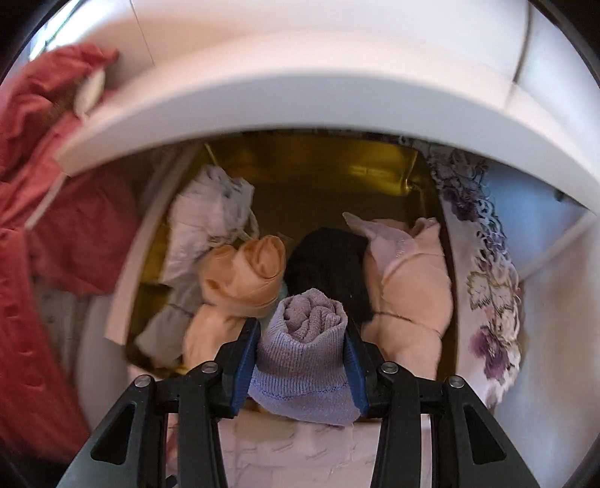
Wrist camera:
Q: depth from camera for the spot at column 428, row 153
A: The z-distance from the camera to the spot at column 428, row 153 is 31.7 cm.
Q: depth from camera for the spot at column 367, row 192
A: The z-distance from the camera to the spot at column 367, row 192 is 32.8 cm.
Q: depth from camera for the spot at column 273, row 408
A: The z-distance from the camera to the spot at column 273, row 408 is 10.2 cm.
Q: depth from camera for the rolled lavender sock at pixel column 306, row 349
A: The z-distance from the camera to the rolled lavender sock at pixel column 306, row 349 is 8.7 cm.
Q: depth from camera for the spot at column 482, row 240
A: The z-distance from the camera to the spot at column 482, row 240 is 25.2 cm.
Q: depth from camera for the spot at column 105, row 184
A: The z-distance from the camera to the spot at column 105, row 184 is 25.4 cm.
